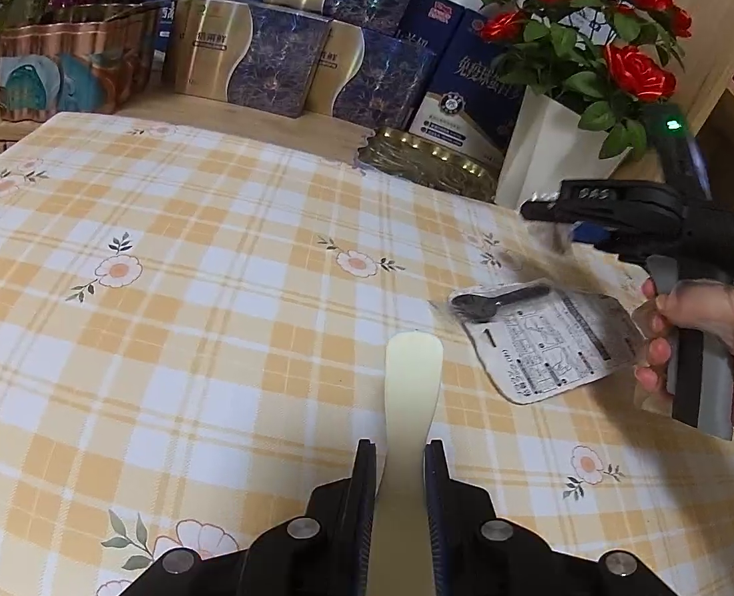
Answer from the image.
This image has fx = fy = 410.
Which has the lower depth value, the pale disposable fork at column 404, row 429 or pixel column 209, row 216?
the pale disposable fork at column 404, row 429
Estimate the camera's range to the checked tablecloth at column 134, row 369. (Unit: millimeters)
180 mm
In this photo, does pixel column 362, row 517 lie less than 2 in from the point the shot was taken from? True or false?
false
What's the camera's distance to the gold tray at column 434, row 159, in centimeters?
64.2 cm
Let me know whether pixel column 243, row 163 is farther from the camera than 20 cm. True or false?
true
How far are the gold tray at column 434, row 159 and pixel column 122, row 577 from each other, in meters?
0.660 m
